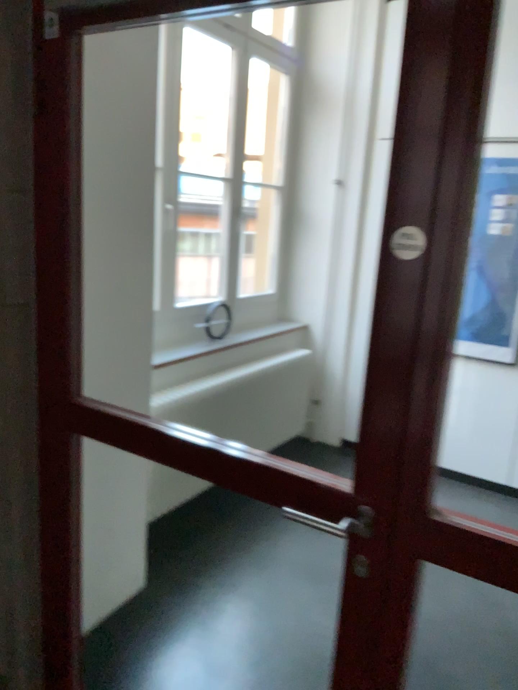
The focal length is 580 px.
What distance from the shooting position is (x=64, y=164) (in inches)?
59.0

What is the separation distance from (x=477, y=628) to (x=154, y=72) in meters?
2.52

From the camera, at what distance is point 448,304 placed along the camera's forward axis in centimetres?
101

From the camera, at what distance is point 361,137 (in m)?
3.74

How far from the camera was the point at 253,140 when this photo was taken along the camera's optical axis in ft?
13.6

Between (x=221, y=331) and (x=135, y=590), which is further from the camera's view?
(x=221, y=331)

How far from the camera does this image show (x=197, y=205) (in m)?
4.55

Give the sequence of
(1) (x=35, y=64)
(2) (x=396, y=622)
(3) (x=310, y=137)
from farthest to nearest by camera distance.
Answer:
(3) (x=310, y=137)
(1) (x=35, y=64)
(2) (x=396, y=622)

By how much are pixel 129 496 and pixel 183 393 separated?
70cm

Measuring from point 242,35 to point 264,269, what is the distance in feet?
4.85

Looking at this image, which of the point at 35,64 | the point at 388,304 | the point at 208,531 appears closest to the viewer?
the point at 388,304

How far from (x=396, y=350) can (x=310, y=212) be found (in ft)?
10.2

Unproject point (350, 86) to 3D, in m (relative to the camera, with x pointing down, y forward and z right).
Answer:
(-1.64, 3.79, 0.61)

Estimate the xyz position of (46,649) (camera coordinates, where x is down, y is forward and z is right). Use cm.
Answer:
(100, 186, -68)

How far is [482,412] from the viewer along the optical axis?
368 cm

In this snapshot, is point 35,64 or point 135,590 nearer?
point 35,64

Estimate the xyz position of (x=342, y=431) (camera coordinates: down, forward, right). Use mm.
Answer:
(655, 4047, 590)

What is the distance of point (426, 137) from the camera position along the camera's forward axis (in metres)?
1.01

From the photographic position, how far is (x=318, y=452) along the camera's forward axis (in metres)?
4.00

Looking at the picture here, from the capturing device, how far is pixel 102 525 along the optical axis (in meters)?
2.27

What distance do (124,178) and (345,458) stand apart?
98.7 inches

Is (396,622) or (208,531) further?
(208,531)

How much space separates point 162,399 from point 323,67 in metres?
2.52
